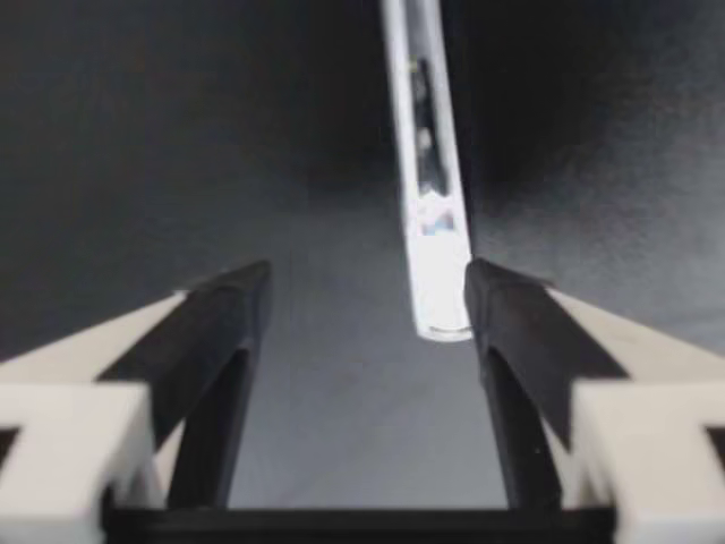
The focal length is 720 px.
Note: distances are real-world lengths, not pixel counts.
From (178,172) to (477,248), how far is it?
80mm

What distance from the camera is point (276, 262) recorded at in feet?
0.644

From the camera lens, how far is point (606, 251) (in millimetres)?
177

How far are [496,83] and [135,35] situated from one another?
88mm

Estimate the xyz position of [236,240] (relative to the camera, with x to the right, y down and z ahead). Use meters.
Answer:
(-0.033, -0.011, 0.196)

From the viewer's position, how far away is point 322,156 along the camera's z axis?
0.179 meters

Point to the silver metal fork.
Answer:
[425,170]

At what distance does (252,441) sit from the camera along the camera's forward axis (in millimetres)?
228

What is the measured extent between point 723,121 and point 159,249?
0.477ft

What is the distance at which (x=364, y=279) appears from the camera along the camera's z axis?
19.3 cm

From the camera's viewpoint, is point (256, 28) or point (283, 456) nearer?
point (256, 28)

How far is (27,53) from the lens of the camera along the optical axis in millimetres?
184

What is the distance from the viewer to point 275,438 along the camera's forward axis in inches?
8.87

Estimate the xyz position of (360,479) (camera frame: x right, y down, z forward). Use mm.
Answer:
(0, 62, 227)

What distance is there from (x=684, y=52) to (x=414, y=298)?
0.282 ft

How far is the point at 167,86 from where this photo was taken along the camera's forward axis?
17.8 cm

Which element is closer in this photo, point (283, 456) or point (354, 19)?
point (354, 19)
